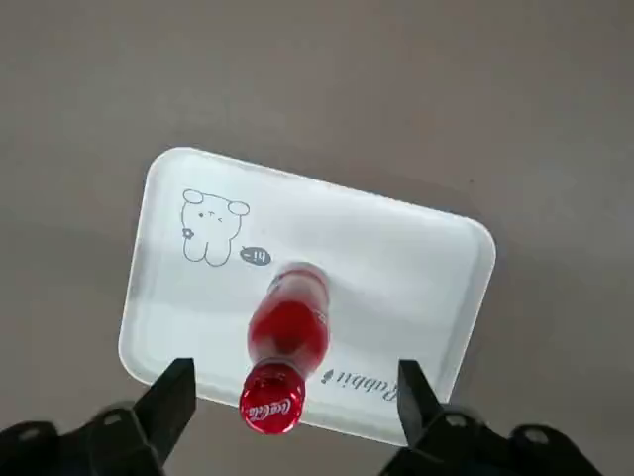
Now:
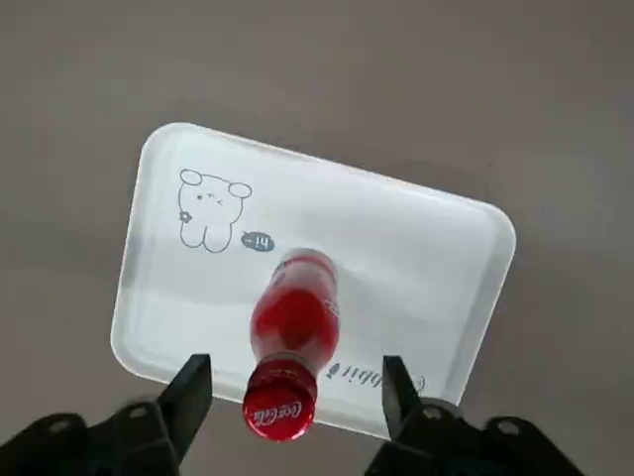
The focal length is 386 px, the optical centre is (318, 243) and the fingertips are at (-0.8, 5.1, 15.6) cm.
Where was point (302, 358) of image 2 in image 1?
[292, 362]
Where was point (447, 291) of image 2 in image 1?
[434, 298]
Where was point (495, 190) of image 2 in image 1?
[477, 206]
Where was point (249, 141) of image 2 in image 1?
[246, 163]
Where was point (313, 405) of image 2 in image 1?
[301, 403]
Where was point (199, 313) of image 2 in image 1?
[200, 322]
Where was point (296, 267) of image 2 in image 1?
[290, 280]
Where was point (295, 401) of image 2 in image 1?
[285, 399]
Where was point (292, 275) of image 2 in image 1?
[286, 287]
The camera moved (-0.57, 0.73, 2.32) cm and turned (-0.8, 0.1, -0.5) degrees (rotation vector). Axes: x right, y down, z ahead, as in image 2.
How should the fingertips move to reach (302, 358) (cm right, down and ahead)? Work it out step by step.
In image 1: (292, 362)
Lens distortion: small, but the point shifts too little to triangulate reliably
Depth by eye ≈ 16.1 cm
Right of the camera = (x − centre x) × depth ÷ focal length = (302 − 318) × 16.1 ÷ 386 = -0.7 cm
Down from the camera = (y − centre y) × depth ÷ focal length = (358 − 243) × 16.1 ÷ 386 = 4.8 cm
Offset = (right, down, depth) − fingertips = (-0.7, 4.8, 16.1) − (-0.8, 5.1, 15.6) = (0.1, -0.3, 0.5) cm
Is that point where the fingertips would close? maybe
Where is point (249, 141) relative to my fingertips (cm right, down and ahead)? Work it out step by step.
In image 1: (246, 163)
Lens distortion: small
With the camera's turn undone = (246, 163) rotated by (0.8, -0.1, 0.5) degrees = (246, 157)
Shift in y = 157 − 141 = 16 px
Pixels from centre = 157 − 243 = -86 px
Depth = (focal length × move down − pixels from centre × move ahead) ÷ shift = (386 × 0.73 − (-86) × 2.32) ÷ 16 = (281.78 − (-199.52)) ÷ 16 = 481.3 ÷ 16 = 30.1 cm
Right of the camera = (x − centre x) × depth ÷ focal length = (249 − 318) × 30.1 ÷ 386 = -5.4 cm
Down from the camera = (y − centre y) × depth ÷ focal length = (141 − 243) × 30.1 ÷ 386 = -8.0 cm
Offset = (right, down, depth) − fingertips = (-5.4, -8.0, 30.1) − (-0.8, 5.1, 15.6) = (-4.6, -13.1, 14.5) cm
Is that point where the fingertips would close? no
